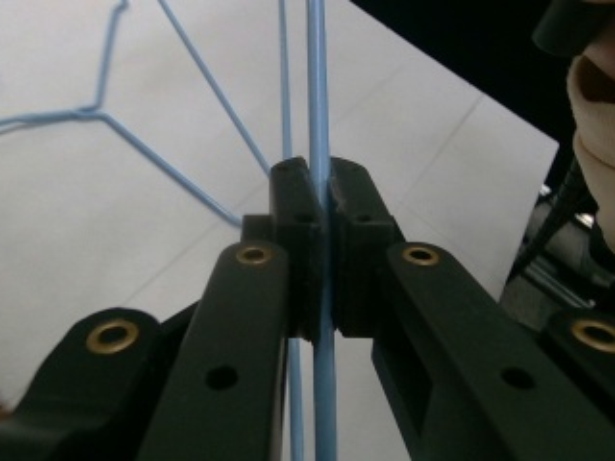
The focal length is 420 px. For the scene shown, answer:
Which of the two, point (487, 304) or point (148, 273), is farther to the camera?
point (148, 273)

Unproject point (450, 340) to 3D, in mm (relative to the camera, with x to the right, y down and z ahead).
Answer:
(20, 16, 60)

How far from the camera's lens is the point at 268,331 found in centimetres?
6.1

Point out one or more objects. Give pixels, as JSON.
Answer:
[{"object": "blue wire hanger", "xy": [319, 87]}]

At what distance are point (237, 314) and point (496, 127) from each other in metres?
0.489

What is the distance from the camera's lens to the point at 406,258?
0.266 ft

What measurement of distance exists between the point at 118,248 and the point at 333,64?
11.92 inches

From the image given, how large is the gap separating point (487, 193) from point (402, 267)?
37.0cm

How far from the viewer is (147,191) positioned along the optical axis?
0.921ft

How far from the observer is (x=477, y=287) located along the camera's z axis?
2.87 inches

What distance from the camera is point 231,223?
29.1 cm

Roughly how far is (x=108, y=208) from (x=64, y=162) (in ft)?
0.153

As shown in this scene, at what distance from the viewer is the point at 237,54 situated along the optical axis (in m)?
0.395

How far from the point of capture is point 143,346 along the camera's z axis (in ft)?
0.198

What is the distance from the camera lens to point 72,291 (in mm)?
228

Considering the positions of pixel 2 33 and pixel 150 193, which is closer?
pixel 150 193

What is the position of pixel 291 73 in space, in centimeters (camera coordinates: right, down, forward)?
(-1.6, -15.3, 40.7)

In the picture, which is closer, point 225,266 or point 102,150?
point 225,266
